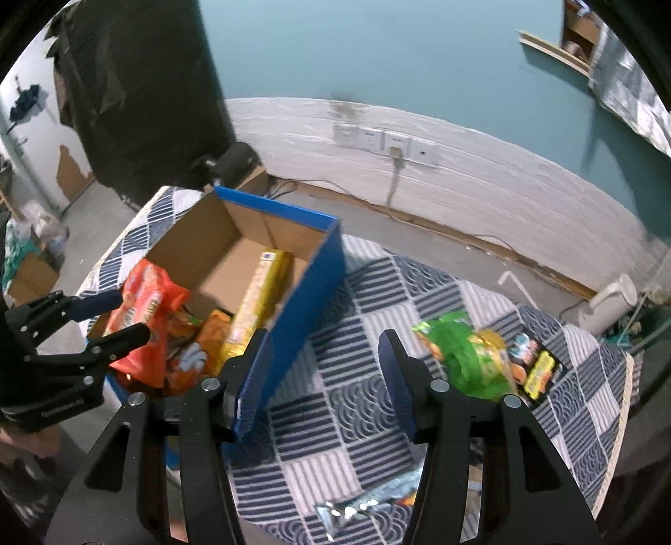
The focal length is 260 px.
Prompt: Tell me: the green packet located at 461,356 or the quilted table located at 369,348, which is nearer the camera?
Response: the green packet

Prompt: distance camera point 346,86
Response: approximately 62.1 centimeters

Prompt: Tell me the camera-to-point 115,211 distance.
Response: approximately 125.4 centimeters

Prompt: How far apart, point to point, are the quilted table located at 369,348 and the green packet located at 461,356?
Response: approximately 11.3 centimeters

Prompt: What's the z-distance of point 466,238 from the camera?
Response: approximately 82.2 centimeters

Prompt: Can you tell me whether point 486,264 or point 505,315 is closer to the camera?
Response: point 505,315

